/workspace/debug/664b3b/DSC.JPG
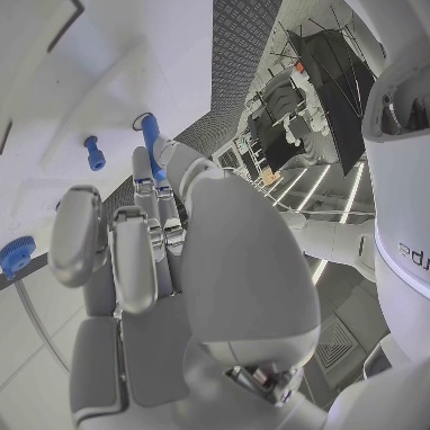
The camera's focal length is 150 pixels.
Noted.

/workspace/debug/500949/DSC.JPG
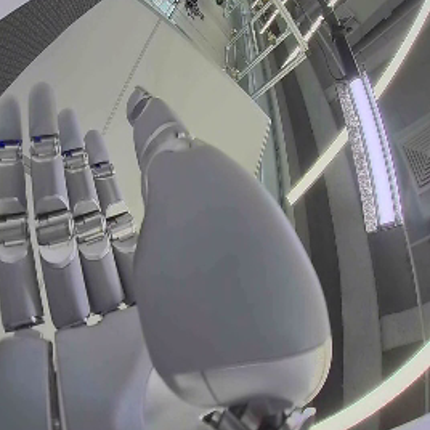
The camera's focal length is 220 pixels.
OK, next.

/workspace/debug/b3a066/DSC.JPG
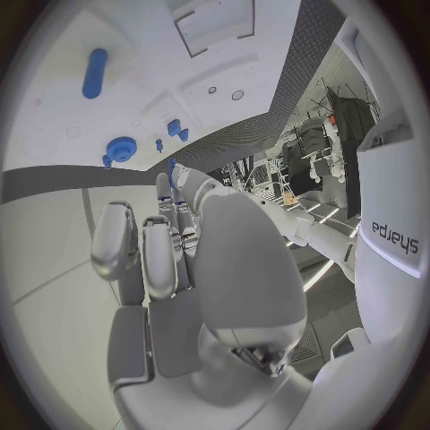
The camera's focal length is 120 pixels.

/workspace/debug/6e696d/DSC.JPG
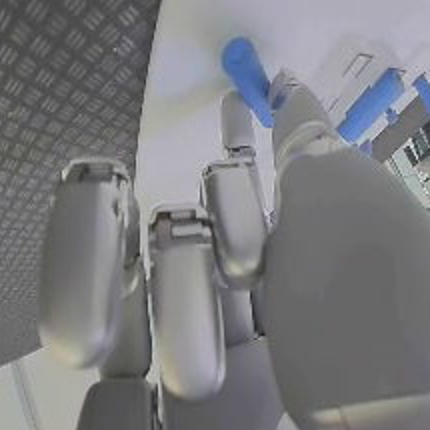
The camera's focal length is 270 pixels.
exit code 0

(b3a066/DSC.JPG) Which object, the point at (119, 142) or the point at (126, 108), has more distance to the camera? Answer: The point at (119, 142) is further away.
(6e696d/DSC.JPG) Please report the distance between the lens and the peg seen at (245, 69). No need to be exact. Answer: The depth is 11 cm.
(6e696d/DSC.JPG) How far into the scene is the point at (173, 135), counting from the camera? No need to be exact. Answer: Approximately 15 cm.
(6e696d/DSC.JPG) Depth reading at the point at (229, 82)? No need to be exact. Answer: Its depth is about 14 cm.
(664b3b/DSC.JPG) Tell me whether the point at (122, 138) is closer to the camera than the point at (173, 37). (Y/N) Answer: N
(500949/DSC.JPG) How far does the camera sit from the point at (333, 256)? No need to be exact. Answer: Around 200 cm.
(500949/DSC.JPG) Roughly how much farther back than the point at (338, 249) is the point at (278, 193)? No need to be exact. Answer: 41 cm behind.
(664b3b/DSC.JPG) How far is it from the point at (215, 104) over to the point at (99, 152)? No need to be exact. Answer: 18 cm
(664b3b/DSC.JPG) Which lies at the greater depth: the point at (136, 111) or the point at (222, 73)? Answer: The point at (222, 73) is further away.
